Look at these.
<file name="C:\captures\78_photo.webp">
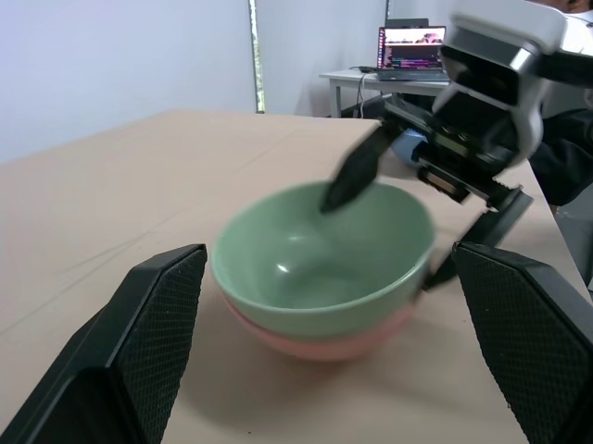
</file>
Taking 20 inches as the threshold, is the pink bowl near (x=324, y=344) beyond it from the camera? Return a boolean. False
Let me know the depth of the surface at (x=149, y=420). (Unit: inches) 2.6 inches.
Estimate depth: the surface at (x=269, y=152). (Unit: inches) 24.1 inches.
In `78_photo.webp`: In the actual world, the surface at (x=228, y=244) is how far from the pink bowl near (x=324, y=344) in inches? 3.7 inches.
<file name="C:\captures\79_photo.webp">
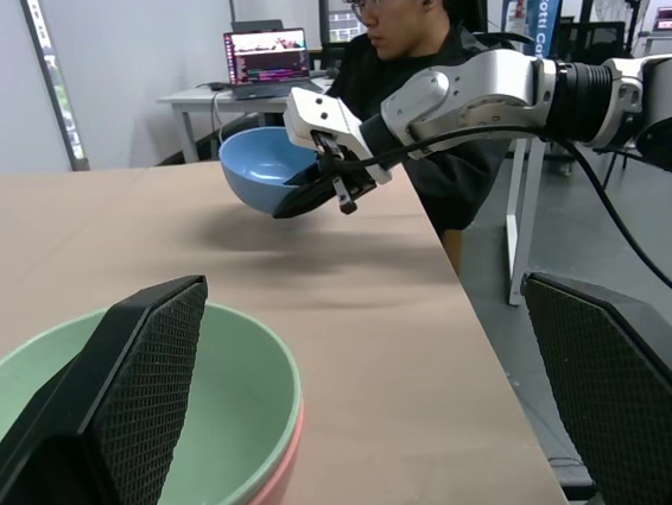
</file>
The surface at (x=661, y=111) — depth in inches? 13.0 inches.
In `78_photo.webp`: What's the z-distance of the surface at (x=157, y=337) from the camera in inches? 2.7 inches.
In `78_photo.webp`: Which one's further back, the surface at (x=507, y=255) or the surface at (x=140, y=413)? The surface at (x=507, y=255).
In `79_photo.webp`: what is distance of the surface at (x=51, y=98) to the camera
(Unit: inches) 43.5 inches.
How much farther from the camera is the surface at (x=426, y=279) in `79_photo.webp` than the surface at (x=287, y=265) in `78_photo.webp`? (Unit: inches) 5.1 inches.
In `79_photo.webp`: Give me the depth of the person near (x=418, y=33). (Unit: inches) 35.1 inches.
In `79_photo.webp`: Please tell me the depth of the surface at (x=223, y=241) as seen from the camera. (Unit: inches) 19.0 inches.
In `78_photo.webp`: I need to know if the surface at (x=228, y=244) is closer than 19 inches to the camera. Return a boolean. True
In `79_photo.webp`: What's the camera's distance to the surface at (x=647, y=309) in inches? 3.0 inches.
